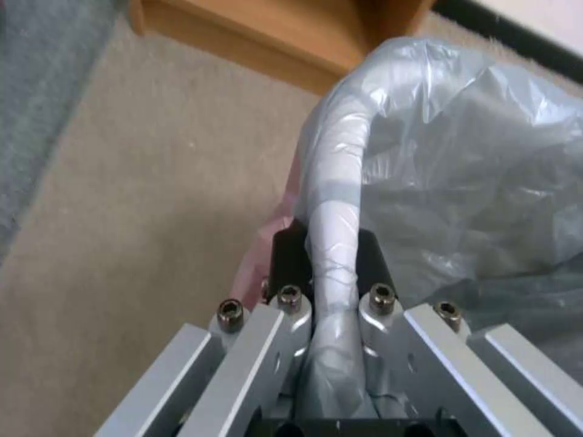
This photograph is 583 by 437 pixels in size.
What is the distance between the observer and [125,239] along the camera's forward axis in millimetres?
346

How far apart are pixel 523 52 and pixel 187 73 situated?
33.80 inches

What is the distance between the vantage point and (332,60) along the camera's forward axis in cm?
45.4

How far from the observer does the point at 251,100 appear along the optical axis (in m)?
0.467

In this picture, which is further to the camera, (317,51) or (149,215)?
(317,51)

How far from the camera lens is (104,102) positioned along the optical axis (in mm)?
398

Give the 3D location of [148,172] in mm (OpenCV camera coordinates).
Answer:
(-183, -44, 382)

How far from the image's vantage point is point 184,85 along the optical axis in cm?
44.1

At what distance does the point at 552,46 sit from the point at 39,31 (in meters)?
1.103

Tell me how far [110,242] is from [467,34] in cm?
85.5

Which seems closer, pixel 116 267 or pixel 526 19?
pixel 116 267

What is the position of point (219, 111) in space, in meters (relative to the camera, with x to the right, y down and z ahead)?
(-0.106, -0.118, 0.443)

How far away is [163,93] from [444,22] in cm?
68.2

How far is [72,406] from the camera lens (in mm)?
277

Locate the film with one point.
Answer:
(461, 170)

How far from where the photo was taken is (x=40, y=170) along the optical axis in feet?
1.139

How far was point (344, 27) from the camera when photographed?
0.488 meters

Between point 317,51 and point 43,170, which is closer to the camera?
point 43,170
